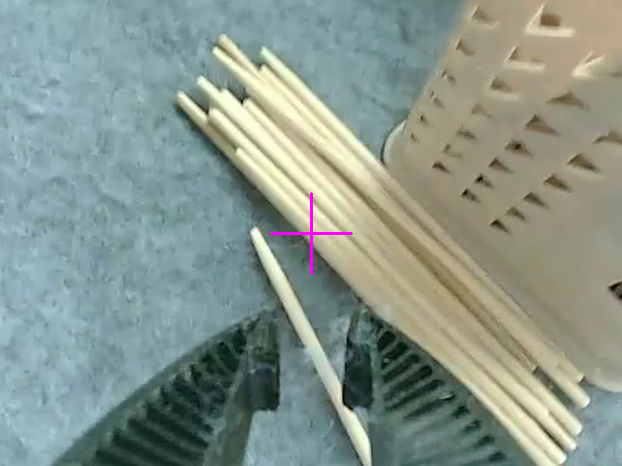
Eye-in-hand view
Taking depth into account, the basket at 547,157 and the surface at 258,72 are 5.4 inches apart.
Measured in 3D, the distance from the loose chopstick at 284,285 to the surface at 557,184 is 4.2 inches.
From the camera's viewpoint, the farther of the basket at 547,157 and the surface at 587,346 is the surface at 587,346.
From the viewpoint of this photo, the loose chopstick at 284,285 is 9.4 inches away.
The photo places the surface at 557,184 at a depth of 7.2 inches.
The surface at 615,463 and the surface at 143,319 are 7.4 inches apart.
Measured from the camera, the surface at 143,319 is 9.2 inches away.
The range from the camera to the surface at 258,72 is 10.5 inches.
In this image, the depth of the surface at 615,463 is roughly 9.3 inches.
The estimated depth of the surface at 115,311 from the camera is 9.2 inches.
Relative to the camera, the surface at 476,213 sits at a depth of 9.1 inches.
